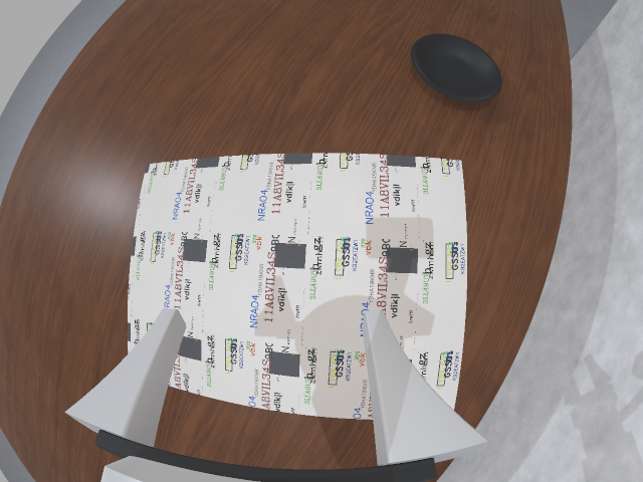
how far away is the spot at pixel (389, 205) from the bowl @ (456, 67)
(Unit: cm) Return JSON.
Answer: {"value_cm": 16.5}
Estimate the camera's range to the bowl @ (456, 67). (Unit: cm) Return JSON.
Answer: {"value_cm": 21.7}
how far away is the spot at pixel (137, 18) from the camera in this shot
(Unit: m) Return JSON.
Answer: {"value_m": 0.305}
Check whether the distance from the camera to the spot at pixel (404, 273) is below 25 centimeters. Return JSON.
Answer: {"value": true}
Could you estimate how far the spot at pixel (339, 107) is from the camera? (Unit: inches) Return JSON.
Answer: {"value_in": 8.9}
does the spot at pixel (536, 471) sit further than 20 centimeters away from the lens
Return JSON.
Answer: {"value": true}
